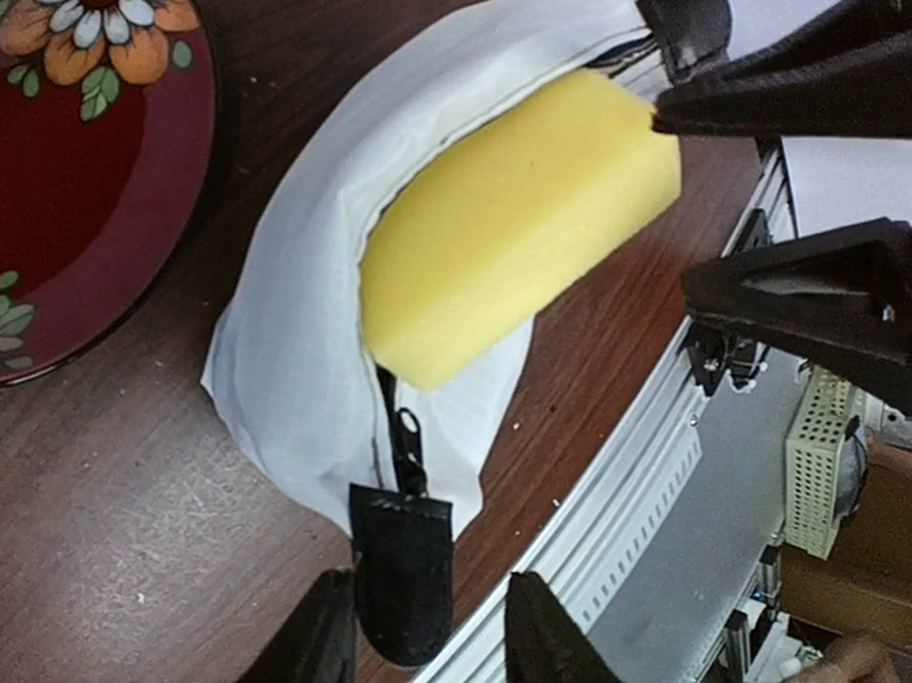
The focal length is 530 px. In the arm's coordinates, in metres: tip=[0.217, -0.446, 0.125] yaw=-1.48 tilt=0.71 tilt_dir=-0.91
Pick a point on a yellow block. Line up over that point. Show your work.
Yellow block: at (534, 197)
Where the gripper would land: (412, 582)
Offset right in the image ≈ 0.030 m
Offset up in the image ≈ 0.080 m
Image right, in the arm's axes = (cos(yaw), sin(yaw)) = (cos(-1.48), sin(-1.48)) = (0.091, -0.996)
Image up, in the arm's axes = (-sin(yaw), cos(yaw)) = (0.996, 0.091)
Move = offset right × image right + offset up × image up = 0.030 × (0.091, -0.996) + 0.080 × (0.996, 0.091) = (0.082, -0.023) m
New position = tip + move = (0.217, -0.446) + (0.082, -0.023) = (0.299, -0.469) m
Length of the move = √(0.082² + (-0.023)²) = 0.085 m
Lined up to begin with (within 0.02 m)? 0.085 ≥ 0.02, so no
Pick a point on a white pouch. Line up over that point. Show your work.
White pouch: at (291, 385)
Where the gripper would land: (412, 582)
Offset right in the image ≈ -0.015 m
Offset up in the image ≈ 0.040 m
Image right, in the arm's axes = (cos(yaw), sin(yaw)) = (cos(-1.48), sin(-1.48)) = (0.091, -0.996)
Image up, in the arm's axes = (-sin(yaw), cos(yaw)) = (0.996, 0.091)
Move = offset right × image right + offset up × image up = -0.015 × (0.091, -0.996) + 0.040 × (0.996, 0.091) = (0.038, 0.019) m
New position = tip + move = (0.217, -0.446) + (0.038, 0.019) = (0.255, -0.427) m
Length of the move = √(0.038² + 0.019²) = 0.042 m
Lined up to begin with (within 0.02 m)? 0.042 ≥ 0.02, so no
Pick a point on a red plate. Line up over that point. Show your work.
Red plate: at (61, 64)
Where the gripper would land: (412, 582)
Offset right in the image ≈ -0.071 m
Offset up in the image ≈ 0.133 m
Image right, in the arm's axes = (cos(yaw), sin(yaw)) = (cos(-1.48), sin(-1.48)) = (0.091, -0.996)
Image up, in the arm's axes = (-sin(yaw), cos(yaw)) = (0.996, 0.091)
Move = offset right × image right + offset up × image up = -0.071 × (0.091, -0.996) + 0.133 × (0.996, 0.091) = (0.126, 0.083) m
New position = tip + move = (0.217, -0.446) + (0.126, 0.083) = (0.343, -0.363) m
Length of the move = √(0.126² + 0.083²) = 0.151 m
Lined up to begin with (within 0.02 m)? 0.151 ≥ 0.02, so no
